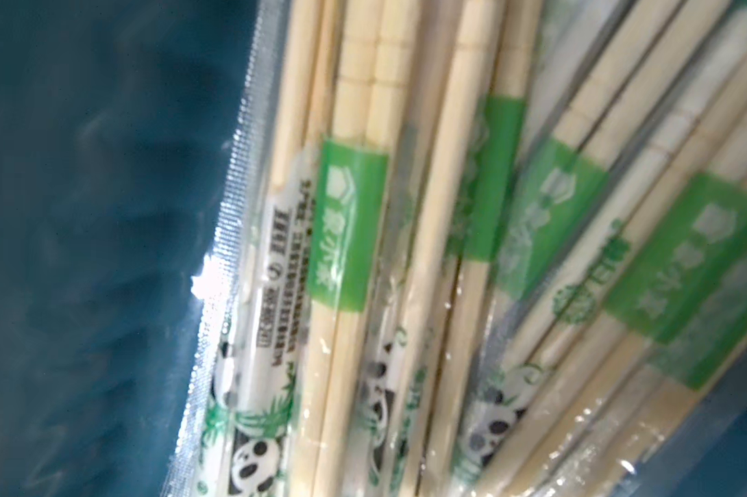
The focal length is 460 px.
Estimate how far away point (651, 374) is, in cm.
8.8
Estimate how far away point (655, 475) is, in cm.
9.7
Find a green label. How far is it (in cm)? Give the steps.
Position in the image: (346, 227)
Edge pixels: (335, 308), (356, 149)
Apparent size = √((356 - 335)² + (308 - 149)²) = 160 px
True size ≈ 2.6 cm
Depth = focal length · true size / apparent size = 460 · 2.6 / 160 = 7.5 cm
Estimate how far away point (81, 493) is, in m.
0.122
